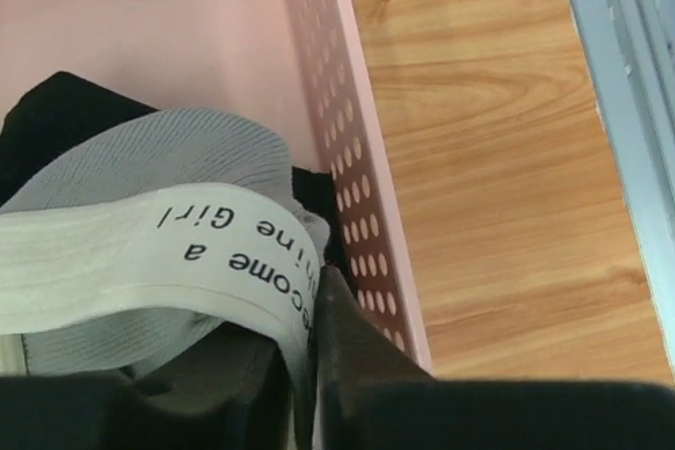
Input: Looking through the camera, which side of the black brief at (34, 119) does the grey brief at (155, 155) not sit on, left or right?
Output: left
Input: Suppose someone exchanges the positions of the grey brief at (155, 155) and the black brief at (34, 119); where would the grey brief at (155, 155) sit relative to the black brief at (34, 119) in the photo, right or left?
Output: left
